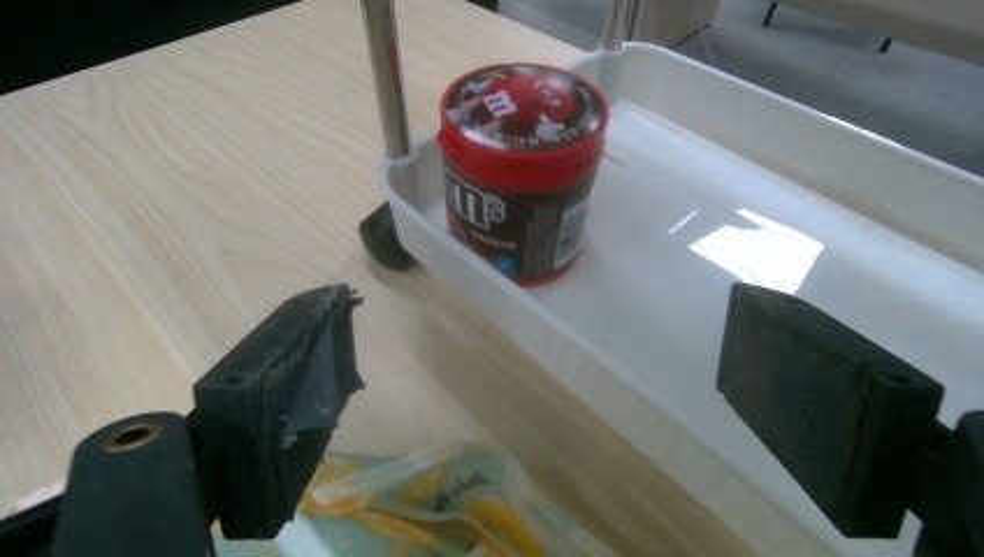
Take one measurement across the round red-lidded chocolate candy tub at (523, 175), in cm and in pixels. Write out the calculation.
True size: about 5.8 cm
Edge pixels: (445, 161), (592, 182)
Size in pixels = sqrt((592 - 445)^2 + (182 - 161)^2) = 148 px
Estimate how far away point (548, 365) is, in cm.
19.7
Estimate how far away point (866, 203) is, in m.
0.272
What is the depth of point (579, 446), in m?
0.224
